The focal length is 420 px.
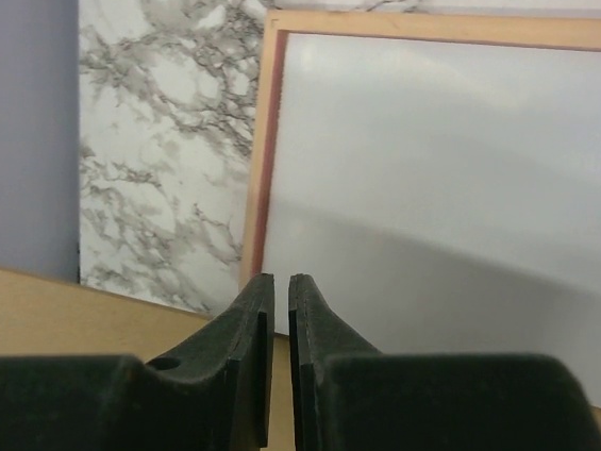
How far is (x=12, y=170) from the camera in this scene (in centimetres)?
58.4

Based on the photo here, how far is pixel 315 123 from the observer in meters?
0.366

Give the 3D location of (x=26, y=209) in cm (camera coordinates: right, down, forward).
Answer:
(-40.9, -2.5, 61.6)

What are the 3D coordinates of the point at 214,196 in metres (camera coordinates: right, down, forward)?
(-0.093, -0.032, 0.454)

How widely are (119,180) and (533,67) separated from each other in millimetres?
483

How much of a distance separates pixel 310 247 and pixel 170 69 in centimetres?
25.3

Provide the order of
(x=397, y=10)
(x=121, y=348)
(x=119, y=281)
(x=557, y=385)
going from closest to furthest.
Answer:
1. (x=557, y=385)
2. (x=121, y=348)
3. (x=397, y=10)
4. (x=119, y=281)

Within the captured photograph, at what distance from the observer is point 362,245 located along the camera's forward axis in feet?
1.185

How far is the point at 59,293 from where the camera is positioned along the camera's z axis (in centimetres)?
17.3

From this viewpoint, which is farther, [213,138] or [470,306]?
[213,138]

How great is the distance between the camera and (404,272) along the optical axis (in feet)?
1.127

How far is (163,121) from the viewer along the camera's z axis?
0.480m

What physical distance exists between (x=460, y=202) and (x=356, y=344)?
251 millimetres

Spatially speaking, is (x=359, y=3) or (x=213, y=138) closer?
(x=359, y=3)

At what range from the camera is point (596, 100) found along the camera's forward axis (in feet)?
0.824

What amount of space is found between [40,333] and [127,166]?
0.391 meters

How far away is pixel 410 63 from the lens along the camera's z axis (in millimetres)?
310

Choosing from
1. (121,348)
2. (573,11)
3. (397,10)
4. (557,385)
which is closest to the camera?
(557,385)

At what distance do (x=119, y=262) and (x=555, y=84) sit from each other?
0.547 meters

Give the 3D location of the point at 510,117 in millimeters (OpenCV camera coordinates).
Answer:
(141, -73, 279)

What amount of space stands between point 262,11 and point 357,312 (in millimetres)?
285

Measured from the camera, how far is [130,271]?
0.576 metres

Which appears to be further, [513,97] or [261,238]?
[261,238]
